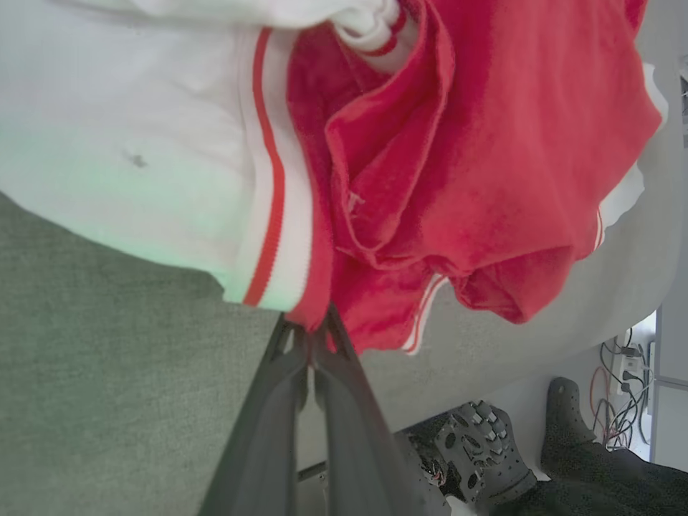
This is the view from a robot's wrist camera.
[request] Of the surface at column 511, row 365 and the surface at column 528, row 421, is the latter farther from the camera?
[reply] yes
[request] Of the surface at column 107, row 301 and the surface at column 260, row 320, is the latter farther from the camera?
[reply] yes
[request] Of the surface at column 73, row 242 and the surface at column 183, row 464, is the latter farther from the camera?
[reply] yes
[request] What distance is the surface at column 8, row 439 from the camera at?
[reply] around 4 inches
[request] how far apart the surface at column 528, row 421 and the surface at column 183, row 464
[reply] around 42 inches
